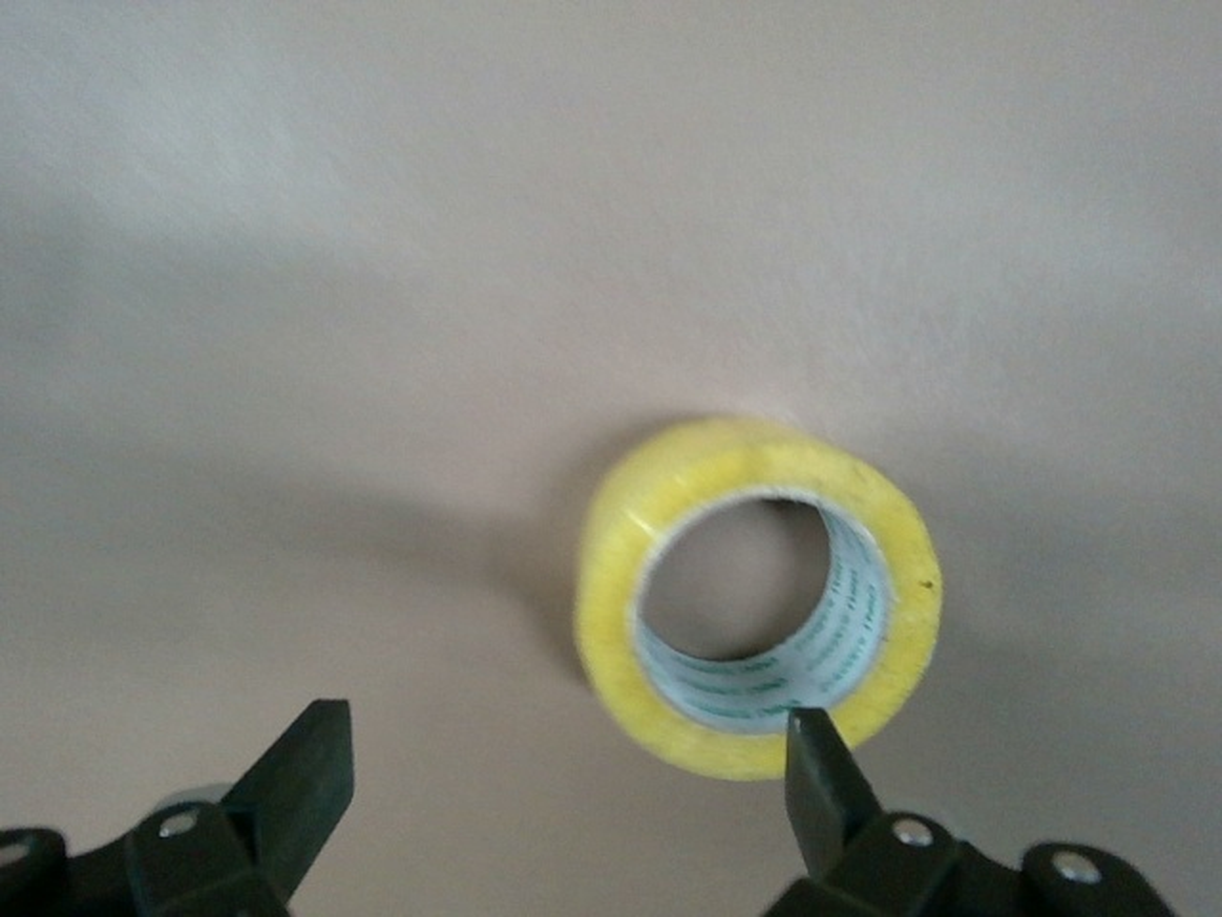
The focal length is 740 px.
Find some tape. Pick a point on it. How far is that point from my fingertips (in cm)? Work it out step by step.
Where the fingertips would meet: at (570, 746), depth ≈ 16.4 cm
Tape: at (711, 717), depth ≈ 23.0 cm
Forward = object depth - fingertip depth = 23.0 - 16.4 = 6.6 cm
Right of the fingertips ≈ 4.0 cm
Down from the fingertips ≈ 1.6 cm
Straight-line distance = √(forward² + right² + down²) = √(6.6² + 4.0² + 1.6²) = 7.9 cm
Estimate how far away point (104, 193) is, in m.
0.228
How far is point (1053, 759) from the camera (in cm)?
28.7
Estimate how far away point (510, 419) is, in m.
0.249
